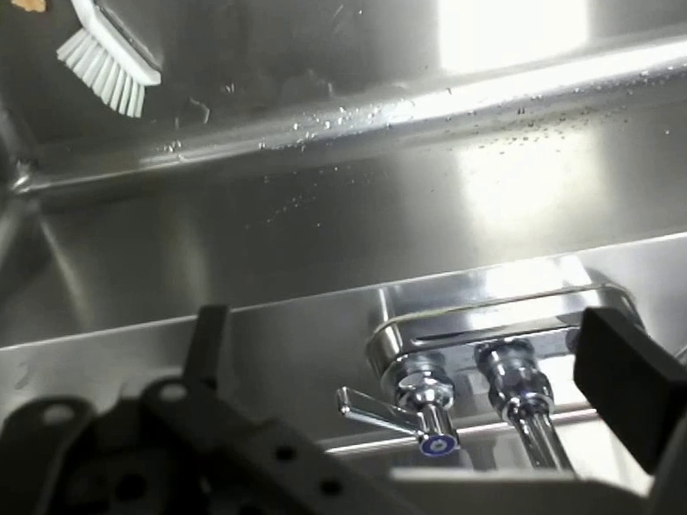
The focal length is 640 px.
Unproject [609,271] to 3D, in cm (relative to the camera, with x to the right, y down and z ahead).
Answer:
(14.0, 0.7, 35.7)

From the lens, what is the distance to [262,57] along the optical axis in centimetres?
42.0

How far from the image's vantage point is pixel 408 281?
34.4 cm

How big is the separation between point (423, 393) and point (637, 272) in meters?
0.131

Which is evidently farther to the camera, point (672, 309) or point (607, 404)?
point (672, 309)

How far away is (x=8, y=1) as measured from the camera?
37.3 centimetres

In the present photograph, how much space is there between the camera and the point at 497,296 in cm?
35.7

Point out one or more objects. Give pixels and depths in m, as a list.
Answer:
- blue-ringed cap (440, 445): 0.337 m

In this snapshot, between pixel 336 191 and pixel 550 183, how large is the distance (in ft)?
0.418

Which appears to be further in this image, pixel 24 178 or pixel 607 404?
pixel 24 178

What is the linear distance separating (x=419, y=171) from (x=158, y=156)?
182 mm

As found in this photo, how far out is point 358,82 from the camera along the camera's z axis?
1.449 ft

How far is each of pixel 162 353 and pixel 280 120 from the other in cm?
18.7

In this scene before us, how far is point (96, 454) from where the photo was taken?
0.105 meters

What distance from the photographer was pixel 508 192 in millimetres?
391

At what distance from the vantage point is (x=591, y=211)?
0.370 meters

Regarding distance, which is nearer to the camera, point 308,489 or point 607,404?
point 308,489

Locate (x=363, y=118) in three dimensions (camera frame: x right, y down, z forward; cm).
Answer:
(1.3, -9.7, 45.0)
